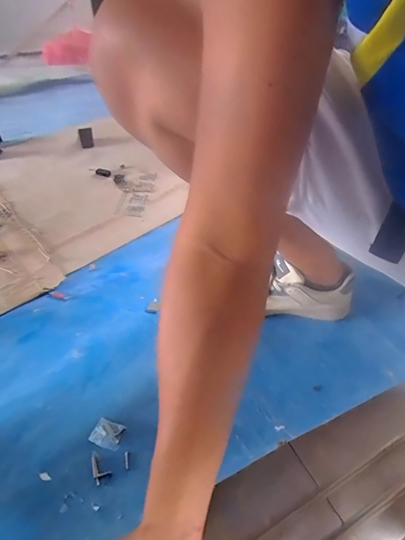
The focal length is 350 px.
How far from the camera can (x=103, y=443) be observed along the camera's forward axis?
1.538 ft

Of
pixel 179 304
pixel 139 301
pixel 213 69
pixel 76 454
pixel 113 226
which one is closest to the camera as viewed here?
pixel 213 69

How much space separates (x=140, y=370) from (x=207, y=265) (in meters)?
0.314

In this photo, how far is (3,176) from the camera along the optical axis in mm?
910

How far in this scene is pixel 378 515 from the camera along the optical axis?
430 mm

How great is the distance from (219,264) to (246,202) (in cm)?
5.9

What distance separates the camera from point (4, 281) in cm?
67.7

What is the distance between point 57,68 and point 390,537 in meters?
1.608

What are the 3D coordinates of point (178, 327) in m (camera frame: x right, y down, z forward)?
(-0.022, 0.053, 0.324)

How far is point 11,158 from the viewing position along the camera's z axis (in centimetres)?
97.6

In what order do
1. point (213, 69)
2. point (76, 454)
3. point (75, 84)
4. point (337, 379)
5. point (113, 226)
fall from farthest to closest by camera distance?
point (75, 84) → point (113, 226) → point (337, 379) → point (76, 454) → point (213, 69)

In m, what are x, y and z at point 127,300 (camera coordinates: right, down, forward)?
(-0.142, 0.057, 0.665)

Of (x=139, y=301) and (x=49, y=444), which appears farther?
(x=139, y=301)

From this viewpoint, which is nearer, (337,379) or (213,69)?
(213,69)

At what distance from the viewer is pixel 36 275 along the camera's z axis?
0.689m

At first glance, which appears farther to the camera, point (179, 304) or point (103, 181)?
point (103, 181)

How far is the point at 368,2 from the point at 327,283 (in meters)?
0.432

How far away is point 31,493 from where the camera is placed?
0.441 meters

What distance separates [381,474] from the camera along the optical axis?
0.461 metres

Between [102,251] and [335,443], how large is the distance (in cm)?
55.8

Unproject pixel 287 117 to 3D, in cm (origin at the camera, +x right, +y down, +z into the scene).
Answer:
(6.0, -10.7, 24.7)

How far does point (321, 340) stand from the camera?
24.58 inches

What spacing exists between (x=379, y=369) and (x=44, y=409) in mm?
520
